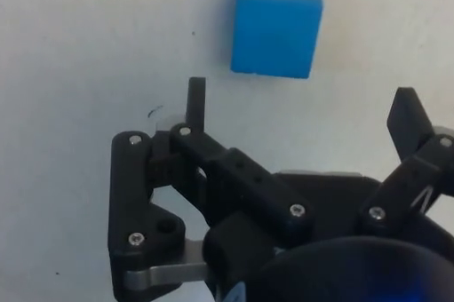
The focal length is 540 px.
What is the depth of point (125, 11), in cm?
36.9
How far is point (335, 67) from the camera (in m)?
0.386
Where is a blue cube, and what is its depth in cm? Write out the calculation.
Position in the image: (279, 7)
Edges: (234, 20), (318, 27)
Span in pixels = √((318 − 234)² + (27 − 20)²) = 84 px
True span ≈ 4.9 cm
Depth = focal length × true span / span in pixels = 540 × 4.9 / 84 = 31.5 cm
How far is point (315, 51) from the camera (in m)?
0.379
